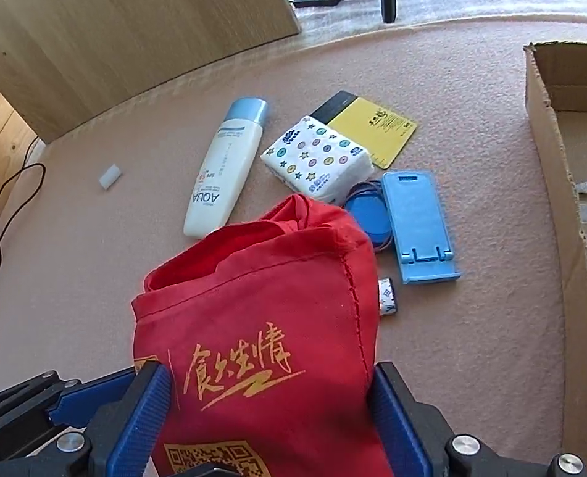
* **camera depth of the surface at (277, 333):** 10.4 cm
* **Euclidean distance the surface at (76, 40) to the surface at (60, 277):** 35.5 cm
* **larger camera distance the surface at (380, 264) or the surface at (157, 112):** the surface at (157, 112)
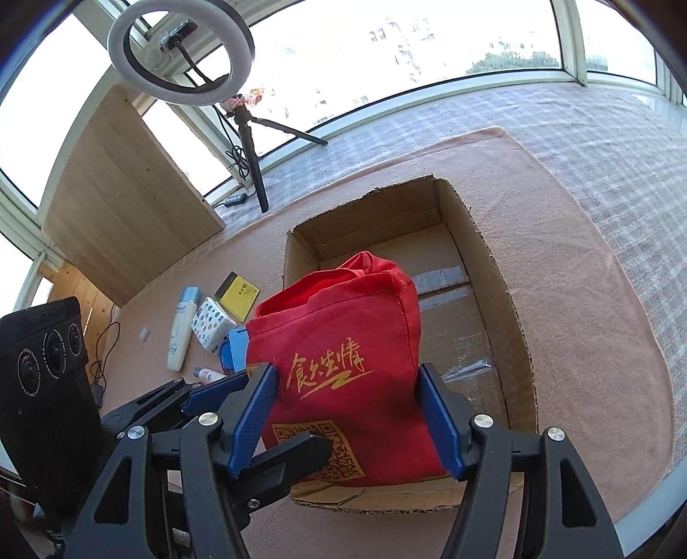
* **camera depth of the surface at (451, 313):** 22.0 cm
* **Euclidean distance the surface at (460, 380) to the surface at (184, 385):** 20.4 cm
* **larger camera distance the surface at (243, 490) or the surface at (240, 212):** the surface at (240, 212)
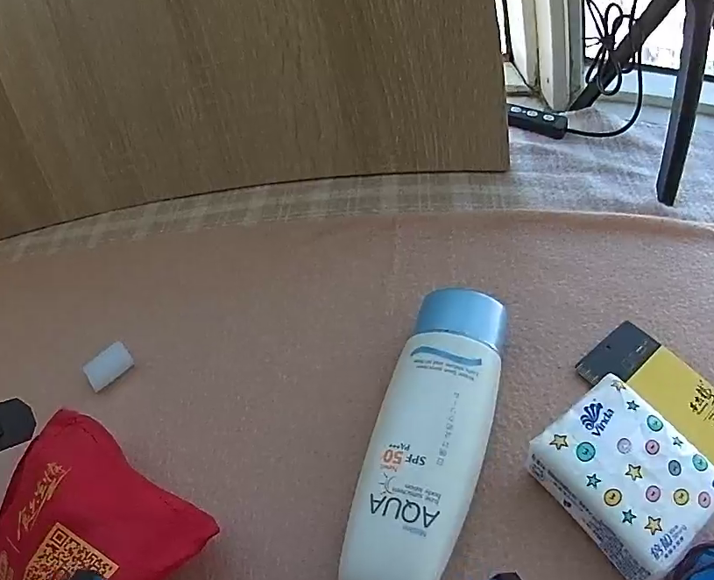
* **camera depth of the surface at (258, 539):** 20.9 cm
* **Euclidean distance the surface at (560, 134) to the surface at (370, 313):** 23.0 cm
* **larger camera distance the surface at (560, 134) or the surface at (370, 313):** the surface at (560, 134)
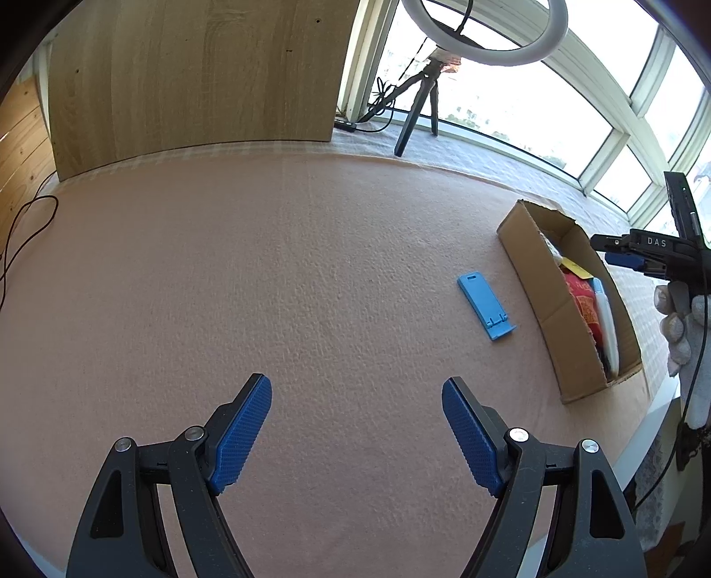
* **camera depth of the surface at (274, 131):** 34.8 cm
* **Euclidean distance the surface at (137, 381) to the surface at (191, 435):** 14.9 cm
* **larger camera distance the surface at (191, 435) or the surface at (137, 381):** the surface at (137, 381)
